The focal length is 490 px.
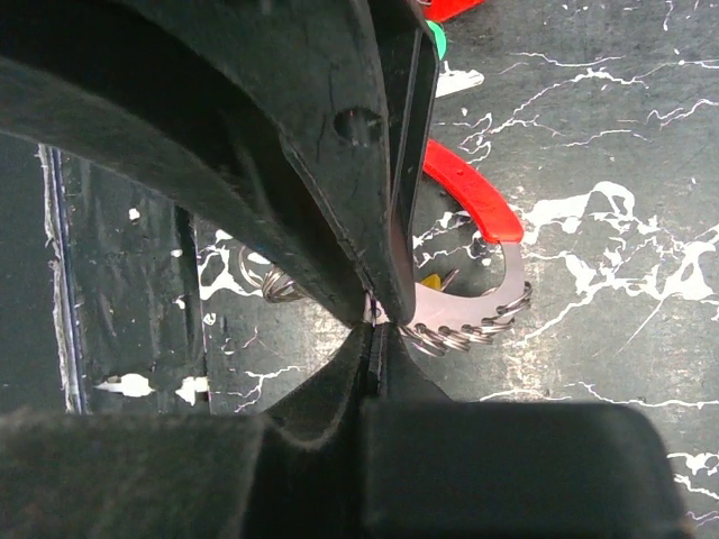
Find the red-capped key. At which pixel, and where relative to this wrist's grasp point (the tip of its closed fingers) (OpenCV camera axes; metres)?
(473,202), offset (0.041, -0.046, 0.044)

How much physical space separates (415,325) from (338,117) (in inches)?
3.88

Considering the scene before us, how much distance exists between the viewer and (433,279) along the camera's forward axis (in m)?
0.23

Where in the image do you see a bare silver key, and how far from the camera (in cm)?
(461,79), 22.7 cm

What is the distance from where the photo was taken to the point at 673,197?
0.21 meters

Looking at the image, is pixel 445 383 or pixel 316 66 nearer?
pixel 316 66

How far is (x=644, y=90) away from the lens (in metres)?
0.21

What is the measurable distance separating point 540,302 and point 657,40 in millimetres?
132

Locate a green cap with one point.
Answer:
(438,37)

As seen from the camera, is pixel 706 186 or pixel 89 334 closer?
pixel 706 186

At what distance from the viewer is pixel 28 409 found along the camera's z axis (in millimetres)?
274

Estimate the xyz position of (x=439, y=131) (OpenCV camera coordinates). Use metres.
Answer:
(0.039, -0.065, 0.230)

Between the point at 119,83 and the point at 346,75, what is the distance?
30 millimetres

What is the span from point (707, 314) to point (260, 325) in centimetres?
21.7

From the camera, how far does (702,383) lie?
21.9 centimetres

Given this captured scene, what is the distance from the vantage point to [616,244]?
0.724 feet

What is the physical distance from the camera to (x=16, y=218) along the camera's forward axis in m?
0.27

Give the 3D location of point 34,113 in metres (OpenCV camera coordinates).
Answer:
(-0.043, -0.021, 0.068)

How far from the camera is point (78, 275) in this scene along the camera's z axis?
266 millimetres

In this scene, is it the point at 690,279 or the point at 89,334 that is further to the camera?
the point at 89,334
